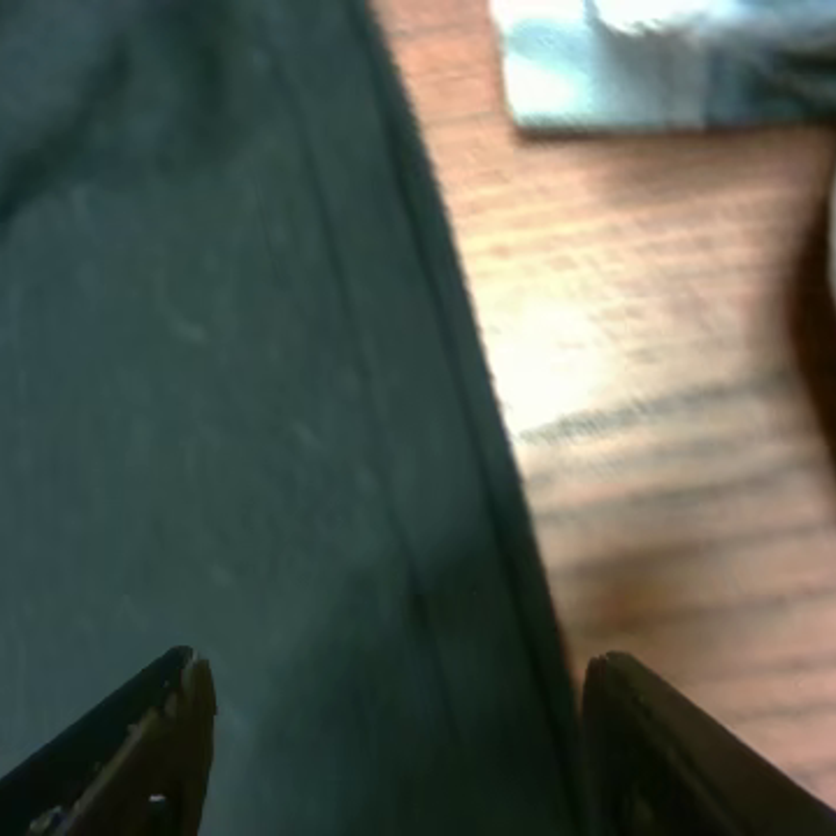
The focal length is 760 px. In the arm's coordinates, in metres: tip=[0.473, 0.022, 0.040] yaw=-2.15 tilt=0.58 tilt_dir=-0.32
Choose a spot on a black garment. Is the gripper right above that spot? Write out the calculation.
Black garment: pixel (80, 421)
Where the gripper would land: (436, 634)
Offset right in the image ~ -0.077 m
Offset up in the image ~ 0.041 m
Image right, in the arm's axes = (cos(yaw), sin(yaw)) = (cos(-2.15), sin(-2.15)) = (-0.547, -0.837)
Image up, in the arm's axes = (-sin(yaw), cos(yaw)) = (0.837, -0.547)
Move = offset right * image right + offset up * image up = -0.077 * (-0.547, -0.837) + 0.041 * (0.837, -0.547) = (0.076, 0.042) m
Goal = tip + move = (0.473, 0.022) + (0.076, 0.042) = (0.549, 0.064) m
Length of the move = sqrt(0.076**2 + 0.042**2) = 0.087 m
Lined up (within 0.02 m)? 0.087 >= 0.02, so no
